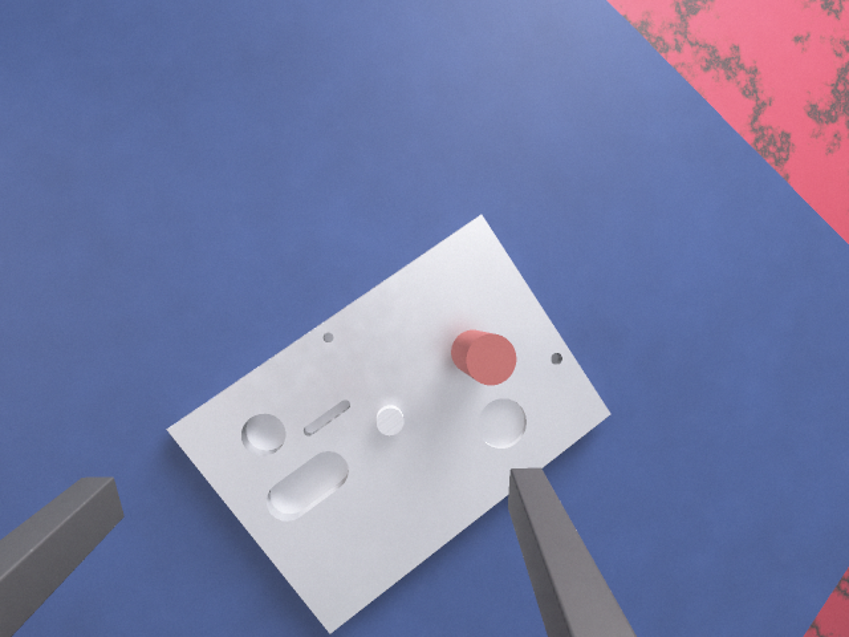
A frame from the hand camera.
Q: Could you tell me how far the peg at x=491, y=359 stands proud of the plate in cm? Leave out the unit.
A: 3.5
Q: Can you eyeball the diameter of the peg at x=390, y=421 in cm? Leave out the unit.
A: 1.5
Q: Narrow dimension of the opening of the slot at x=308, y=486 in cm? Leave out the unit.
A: 2.3
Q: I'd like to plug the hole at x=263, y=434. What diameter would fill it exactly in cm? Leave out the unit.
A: 2.3
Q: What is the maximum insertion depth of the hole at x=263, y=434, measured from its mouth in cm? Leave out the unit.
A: 0.9
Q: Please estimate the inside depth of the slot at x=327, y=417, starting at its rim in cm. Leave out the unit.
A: 0.6
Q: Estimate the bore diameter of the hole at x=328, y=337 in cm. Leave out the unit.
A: 0.6
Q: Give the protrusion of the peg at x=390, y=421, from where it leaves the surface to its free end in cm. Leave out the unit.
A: 0.6
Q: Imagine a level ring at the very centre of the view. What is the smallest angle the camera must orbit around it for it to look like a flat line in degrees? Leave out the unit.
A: 82
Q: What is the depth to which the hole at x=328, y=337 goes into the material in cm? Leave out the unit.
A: 0.4
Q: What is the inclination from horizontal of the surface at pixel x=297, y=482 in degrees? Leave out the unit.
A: 0
